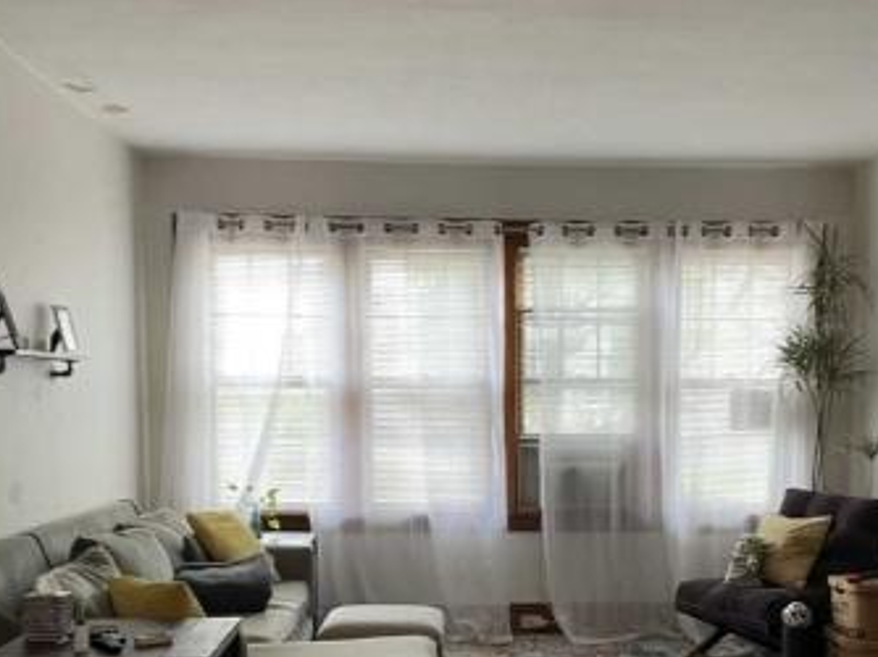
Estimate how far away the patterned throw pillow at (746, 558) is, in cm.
567.2
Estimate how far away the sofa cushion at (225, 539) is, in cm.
526.6
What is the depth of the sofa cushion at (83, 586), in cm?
377.3
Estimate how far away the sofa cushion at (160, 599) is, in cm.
368.4
